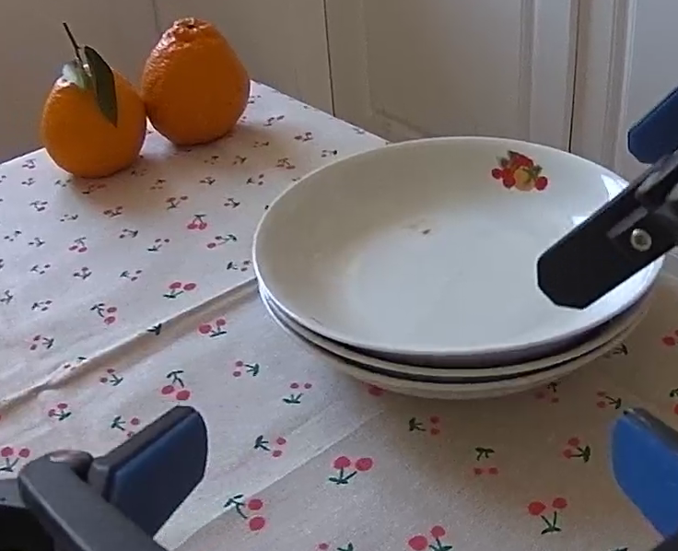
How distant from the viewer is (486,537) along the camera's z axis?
8.71 inches

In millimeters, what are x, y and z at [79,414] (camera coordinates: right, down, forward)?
(-116, 62, 286)

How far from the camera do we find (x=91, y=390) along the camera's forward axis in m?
0.299

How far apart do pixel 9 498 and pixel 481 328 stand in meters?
0.240

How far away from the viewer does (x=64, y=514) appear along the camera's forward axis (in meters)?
0.085

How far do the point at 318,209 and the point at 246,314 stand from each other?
0.065 meters

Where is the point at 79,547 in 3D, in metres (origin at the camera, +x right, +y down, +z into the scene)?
(-0.033, 0.034, 0.077)

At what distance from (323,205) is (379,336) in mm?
84

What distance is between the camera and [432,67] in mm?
1221

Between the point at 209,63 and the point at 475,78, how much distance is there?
0.767 metres

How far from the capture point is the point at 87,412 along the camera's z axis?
287 mm

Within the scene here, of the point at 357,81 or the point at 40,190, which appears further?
the point at 357,81

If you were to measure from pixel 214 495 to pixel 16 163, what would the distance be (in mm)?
390

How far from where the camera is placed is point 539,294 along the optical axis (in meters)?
0.316

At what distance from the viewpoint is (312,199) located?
13.79 inches

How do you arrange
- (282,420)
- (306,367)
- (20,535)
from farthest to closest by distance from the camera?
(306,367), (282,420), (20,535)

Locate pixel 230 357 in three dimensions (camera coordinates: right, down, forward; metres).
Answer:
(-0.050, 0.037, 0.312)

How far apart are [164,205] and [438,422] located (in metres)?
0.251

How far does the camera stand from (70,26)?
1.098 metres

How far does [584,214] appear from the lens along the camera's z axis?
13.16 inches

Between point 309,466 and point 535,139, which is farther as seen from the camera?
point 535,139

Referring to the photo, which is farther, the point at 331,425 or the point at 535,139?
the point at 535,139

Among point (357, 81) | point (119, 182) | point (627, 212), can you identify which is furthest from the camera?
point (357, 81)
